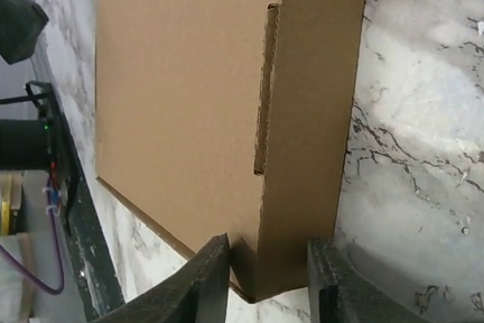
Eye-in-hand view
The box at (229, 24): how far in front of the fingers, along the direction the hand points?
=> 5.1cm.
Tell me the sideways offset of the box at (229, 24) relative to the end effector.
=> Left: 1.2cm.
